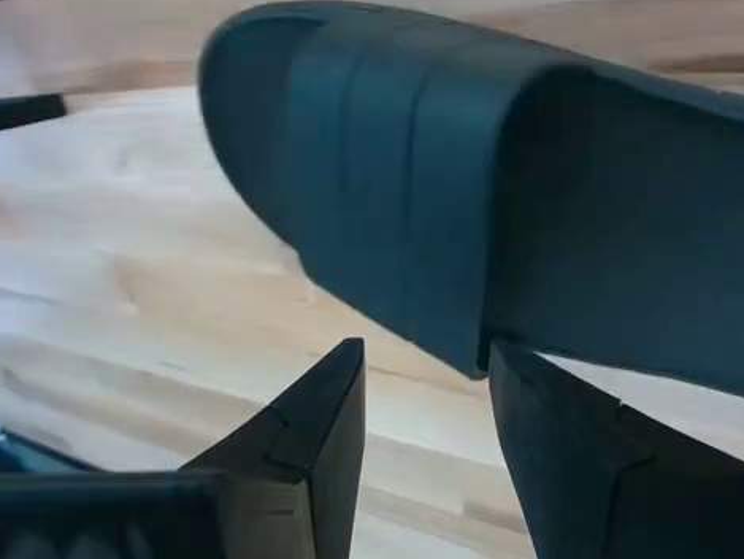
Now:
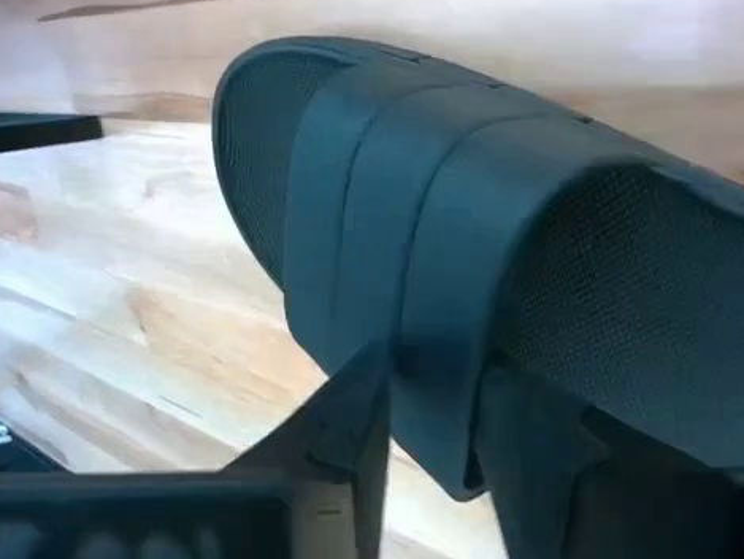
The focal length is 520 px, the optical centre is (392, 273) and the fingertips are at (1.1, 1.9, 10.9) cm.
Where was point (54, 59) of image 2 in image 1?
[5, 41]
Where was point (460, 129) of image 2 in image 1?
[430, 59]
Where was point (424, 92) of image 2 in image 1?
[393, 35]
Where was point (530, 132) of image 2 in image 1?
[485, 53]
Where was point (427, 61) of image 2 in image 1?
[386, 10]
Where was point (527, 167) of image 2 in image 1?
[489, 81]
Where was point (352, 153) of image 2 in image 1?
[344, 92]
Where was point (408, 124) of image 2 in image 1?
[388, 60]
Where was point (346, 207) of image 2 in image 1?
[346, 139]
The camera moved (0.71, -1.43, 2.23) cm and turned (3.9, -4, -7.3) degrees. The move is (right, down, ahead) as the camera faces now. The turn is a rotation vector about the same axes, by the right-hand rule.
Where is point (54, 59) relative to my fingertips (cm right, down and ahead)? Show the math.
Same point in image 1: (5, 41)
Lens distortion: small
Without the rotation = (5, 41) rotated by (-3.9, 4, 7.3) degrees = (96, 50)
Parallax in x = 96 − 54 = 42 px
Pixels from centre = 96 − 392 = -296 px
Depth = (focal length × move right − pixels from centre × move ahead) ÷ parallax = (520 × 0.71 − (-296) × 2.23) ÷ 42 = (369.2 − (-660.08)) ÷ 42 = 1029.28 ÷ 42 = 24.5 cm
Right of the camera ≈ -16.1 cm
Down from the camera ≈ -10.2 cm
Offset = (right, down, depth) − fingertips = (-16.1, -10.2, 24.5) − (1.1, 1.9, 10.9) = (-17.2, -12.1, 13.6) cm
Between the fingers? no
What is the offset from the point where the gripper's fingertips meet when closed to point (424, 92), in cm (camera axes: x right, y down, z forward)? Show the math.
Same point in image 1: (393, 35)
Lens distortion: too large to triangulate
Estimated depth ≈ 11.5 cm
Right of the camera = (x − centre x) × depth ÷ focal length = (424 − 392) × 11.5 ÷ 520 = 0.7 cm
Down from the camera = (y − centre y) × depth ÷ focal length = (92 − 273) × 11.5 ÷ 520 = -4.0 cm
Offset = (right, down, depth) − fingertips = (0.7, -4.0, 11.5) − (1.1, 1.9, 10.9) = (-0.4, -5.9, 0.6) cm
Between the fingers? no
